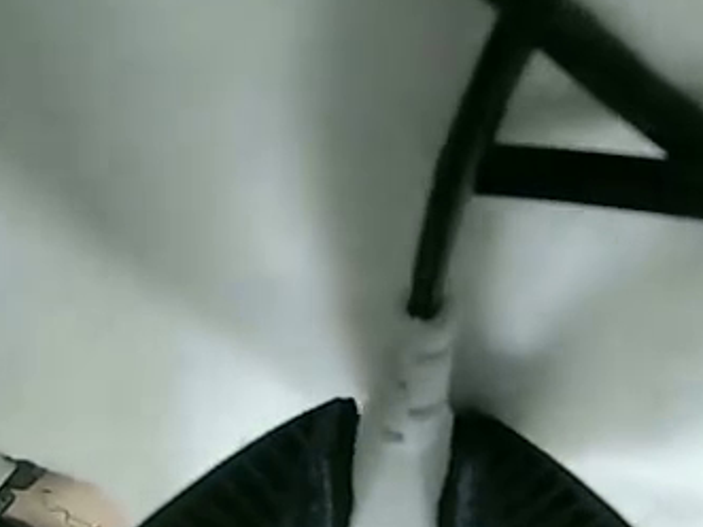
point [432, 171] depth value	10cm
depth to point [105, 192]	12cm
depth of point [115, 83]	11cm
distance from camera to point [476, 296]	11cm
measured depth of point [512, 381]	11cm
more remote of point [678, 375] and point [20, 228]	point [20, 228]
